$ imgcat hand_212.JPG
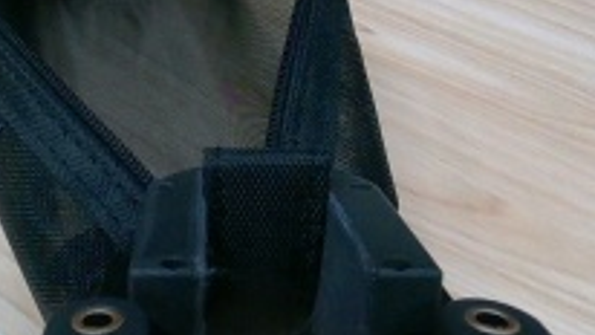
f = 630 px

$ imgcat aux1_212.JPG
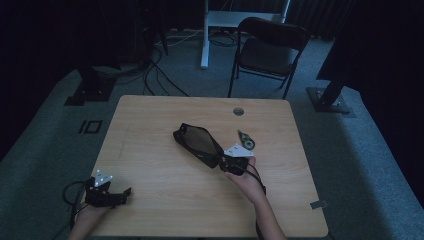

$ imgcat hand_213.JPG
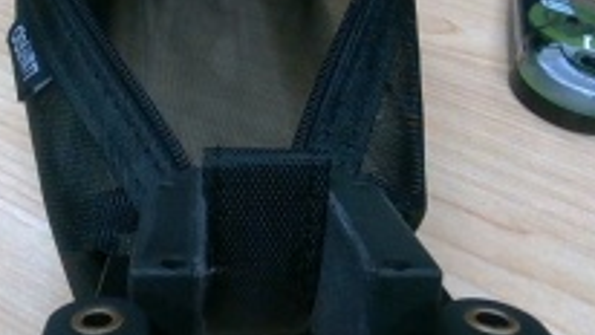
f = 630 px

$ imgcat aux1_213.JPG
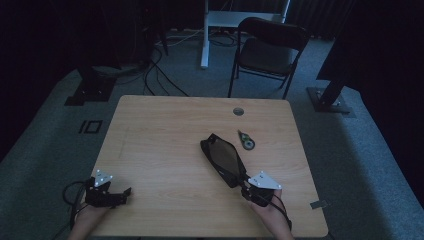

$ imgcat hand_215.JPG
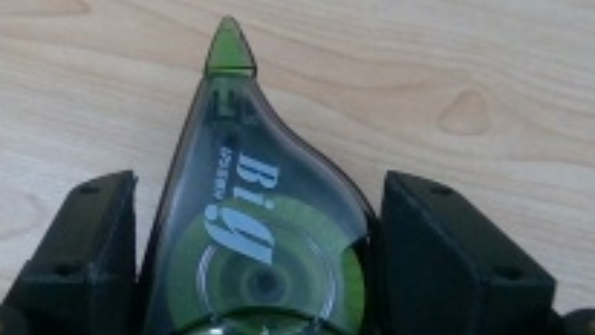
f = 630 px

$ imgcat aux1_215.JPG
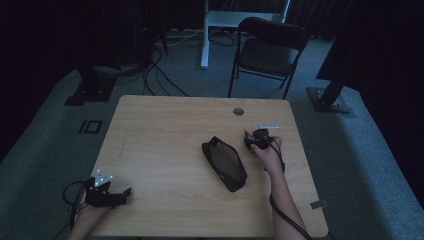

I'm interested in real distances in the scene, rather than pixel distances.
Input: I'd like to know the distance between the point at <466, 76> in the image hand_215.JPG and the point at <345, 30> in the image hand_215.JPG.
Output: Just about 34 mm.
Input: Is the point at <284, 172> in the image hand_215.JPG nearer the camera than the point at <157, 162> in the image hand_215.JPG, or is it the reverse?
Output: Looks like the point at <284, 172> in the image hand_215.JPG.
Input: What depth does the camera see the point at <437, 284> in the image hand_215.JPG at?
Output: Maybe 83 mm.
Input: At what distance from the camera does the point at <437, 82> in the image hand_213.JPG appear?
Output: Maybe 247 mm.
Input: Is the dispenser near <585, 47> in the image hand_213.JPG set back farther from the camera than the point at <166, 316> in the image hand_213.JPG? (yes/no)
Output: yes
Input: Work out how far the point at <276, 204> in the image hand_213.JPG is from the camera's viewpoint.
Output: Around 92 mm.
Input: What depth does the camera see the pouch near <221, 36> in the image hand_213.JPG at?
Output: 241 mm from the camera.
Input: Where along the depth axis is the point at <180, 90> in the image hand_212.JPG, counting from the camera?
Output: I'd estimate 223 mm.
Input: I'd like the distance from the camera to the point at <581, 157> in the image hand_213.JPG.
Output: 229 mm from the camera.
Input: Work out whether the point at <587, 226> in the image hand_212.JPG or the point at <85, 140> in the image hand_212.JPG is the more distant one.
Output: My answer is the point at <587, 226> in the image hand_212.JPG.
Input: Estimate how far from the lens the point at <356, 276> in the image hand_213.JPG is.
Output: I'd estimate 80 mm.
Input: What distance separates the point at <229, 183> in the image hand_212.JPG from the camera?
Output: Roughly 89 mm.
